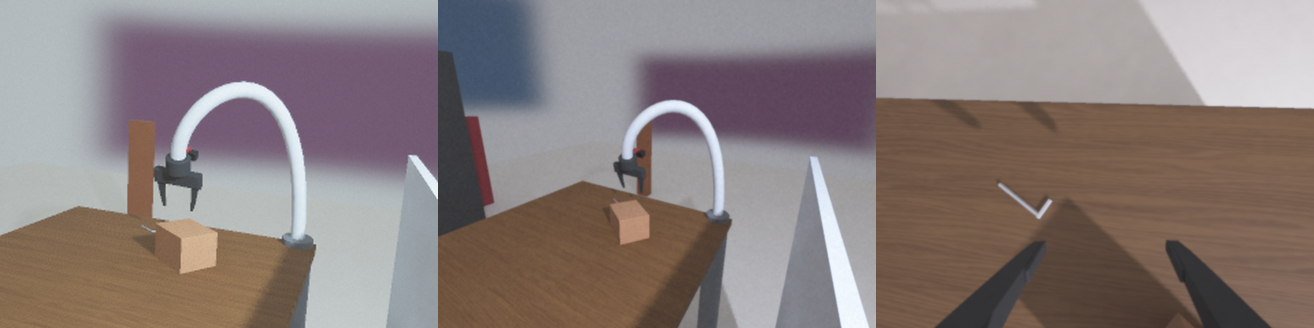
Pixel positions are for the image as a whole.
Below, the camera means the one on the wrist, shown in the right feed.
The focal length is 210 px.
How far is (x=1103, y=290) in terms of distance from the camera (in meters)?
0.208

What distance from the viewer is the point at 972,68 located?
1.376 meters

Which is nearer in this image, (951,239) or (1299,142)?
(1299,142)

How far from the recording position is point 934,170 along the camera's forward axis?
0.868 feet

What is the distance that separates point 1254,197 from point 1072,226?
0.183 metres

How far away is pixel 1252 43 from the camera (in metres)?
1.123

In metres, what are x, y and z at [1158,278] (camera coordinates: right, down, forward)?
(0.062, 0.111, 0.202)

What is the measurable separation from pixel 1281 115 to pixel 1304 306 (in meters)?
0.180

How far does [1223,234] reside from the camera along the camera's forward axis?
200 millimetres

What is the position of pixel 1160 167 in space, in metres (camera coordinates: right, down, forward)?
(0.069, 0.005, 0.222)

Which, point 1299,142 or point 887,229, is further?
point 887,229

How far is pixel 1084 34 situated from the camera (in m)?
1.297

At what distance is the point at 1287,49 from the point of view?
1.087 m

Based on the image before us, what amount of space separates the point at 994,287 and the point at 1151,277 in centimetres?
15.8

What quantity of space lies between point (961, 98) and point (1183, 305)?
1549 mm

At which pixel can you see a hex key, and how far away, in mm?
(1026,203), 234 mm

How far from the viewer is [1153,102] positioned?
1147 millimetres
